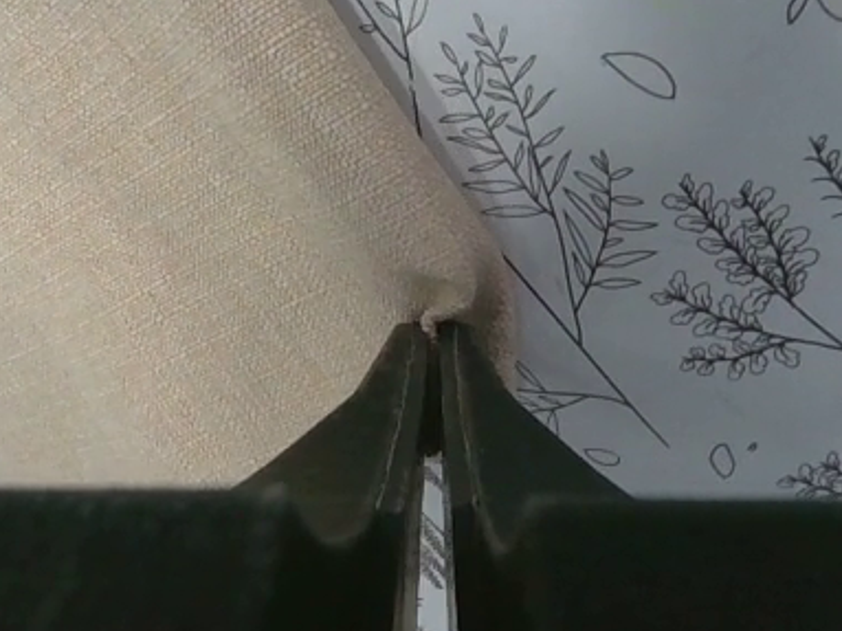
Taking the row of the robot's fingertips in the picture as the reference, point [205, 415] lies below it.
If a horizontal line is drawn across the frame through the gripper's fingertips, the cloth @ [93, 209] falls above it.
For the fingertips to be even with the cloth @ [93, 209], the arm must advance 23 mm.
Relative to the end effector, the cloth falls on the left.
